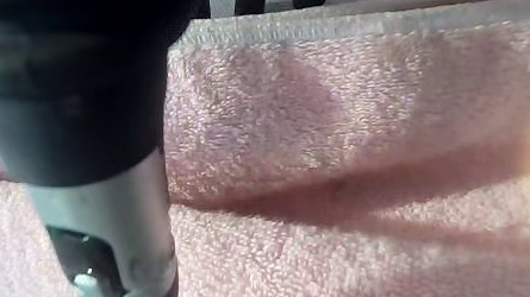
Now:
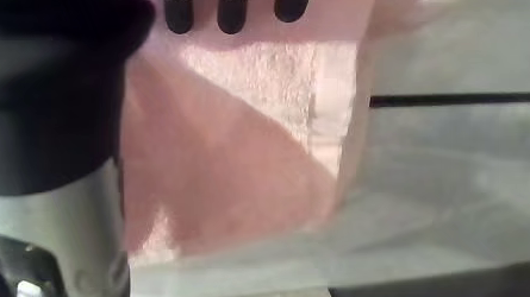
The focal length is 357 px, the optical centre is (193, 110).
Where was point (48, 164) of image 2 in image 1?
on the gripper
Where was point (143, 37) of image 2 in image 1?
on the gripper
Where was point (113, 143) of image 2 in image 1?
on the gripper
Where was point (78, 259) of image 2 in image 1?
on the gripper
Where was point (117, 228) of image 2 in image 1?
on the gripper
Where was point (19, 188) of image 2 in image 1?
on the gripper
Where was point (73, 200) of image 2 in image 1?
on the gripper
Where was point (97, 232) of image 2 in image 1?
on the gripper
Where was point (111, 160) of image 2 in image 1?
on the gripper
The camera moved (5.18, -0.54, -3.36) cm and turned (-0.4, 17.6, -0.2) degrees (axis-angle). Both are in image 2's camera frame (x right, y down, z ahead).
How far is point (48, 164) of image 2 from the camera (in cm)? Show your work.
In image 1: it moves with the camera, so can't triangulate
Estimated depth ≈ 6.3 cm
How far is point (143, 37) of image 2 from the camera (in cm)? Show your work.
In image 1: it moves with the camera, so can't triangulate
Estimated depth ≈ 6.4 cm
